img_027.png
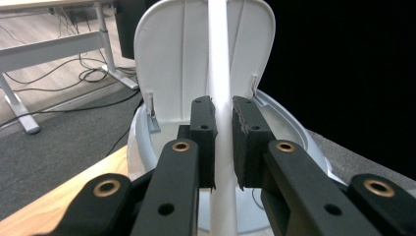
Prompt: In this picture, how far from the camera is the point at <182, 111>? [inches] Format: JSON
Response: {"answer_in": 10.8}

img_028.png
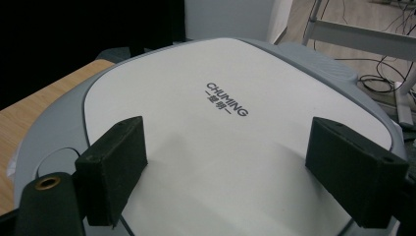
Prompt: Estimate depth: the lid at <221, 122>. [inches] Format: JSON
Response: {"answer_in": 5.1}

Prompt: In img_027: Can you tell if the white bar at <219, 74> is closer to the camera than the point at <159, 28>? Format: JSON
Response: {"answer": true}

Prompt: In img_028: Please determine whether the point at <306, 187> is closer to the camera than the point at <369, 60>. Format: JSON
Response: {"answer": true}

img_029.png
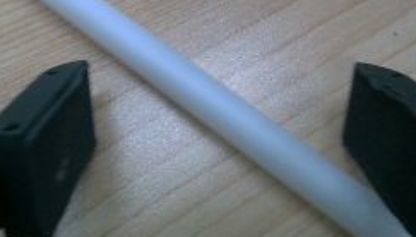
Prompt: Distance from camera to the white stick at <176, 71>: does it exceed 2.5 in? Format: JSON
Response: {"answer": true}

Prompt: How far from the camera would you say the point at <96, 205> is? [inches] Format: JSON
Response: {"answer_in": 3.9}

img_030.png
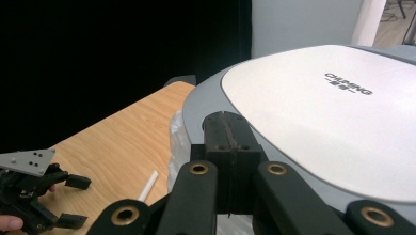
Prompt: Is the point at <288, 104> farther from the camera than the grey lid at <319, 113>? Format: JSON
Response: {"answer": true}

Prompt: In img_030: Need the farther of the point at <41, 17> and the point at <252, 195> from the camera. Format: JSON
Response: {"answer": "point at <41, 17>"}

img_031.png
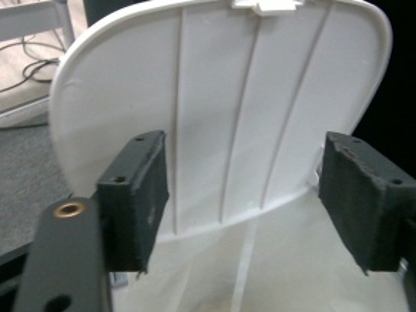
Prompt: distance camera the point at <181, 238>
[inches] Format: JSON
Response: {"answer_in": 8.1}

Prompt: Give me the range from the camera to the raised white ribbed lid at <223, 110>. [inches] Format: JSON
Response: {"answer_in": 5.8}

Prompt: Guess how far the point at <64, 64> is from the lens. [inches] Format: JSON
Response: {"answer_in": 4.1}

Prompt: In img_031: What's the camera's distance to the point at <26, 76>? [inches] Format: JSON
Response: {"answer_in": 69.0}

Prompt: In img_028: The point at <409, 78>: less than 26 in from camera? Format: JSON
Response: {"answer": false}

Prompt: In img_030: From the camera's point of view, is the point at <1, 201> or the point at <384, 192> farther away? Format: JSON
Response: {"answer": "point at <1, 201>"}

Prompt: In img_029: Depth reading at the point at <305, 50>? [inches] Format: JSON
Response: {"answer_in": 4.5}

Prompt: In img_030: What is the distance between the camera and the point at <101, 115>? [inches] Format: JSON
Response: {"answer_in": 51.6}

